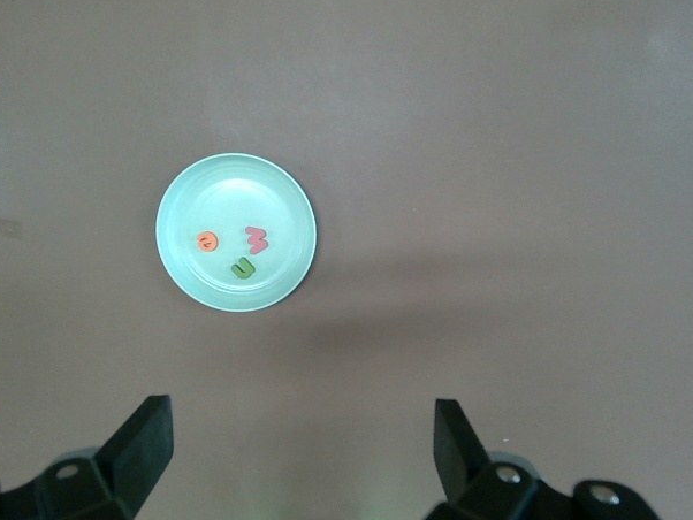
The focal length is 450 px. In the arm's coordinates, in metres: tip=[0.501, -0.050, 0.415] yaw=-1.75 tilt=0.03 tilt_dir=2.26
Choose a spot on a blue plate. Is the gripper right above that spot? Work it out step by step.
Blue plate: at (235, 231)
Going straight down, the gripper lands at: (330, 248)
Offset right in the image ≈ -0.121 m
Offset up in the image ≈ 0.024 m
Image right, in the arm's axes = (cos(yaw), sin(yaw)) = (cos(-1.75), sin(-1.75)) = (-0.178, -0.984)
Image up, in the arm's axes = (-sin(yaw), cos(yaw)) = (0.984, -0.178)
Move = offset right × image right + offset up × image up = -0.121 × (-0.178, -0.984) + 0.024 × (0.984, -0.178) = (0.045, 0.115) m
Goal = tip + move = (0.501, -0.050) + (0.045, 0.115) = (0.546, 0.065) m
Distance to move = √(0.045² + 0.115²) = 0.123 m
Lined up (within 0.02 m)? 0.123 ≥ 0.02, so no
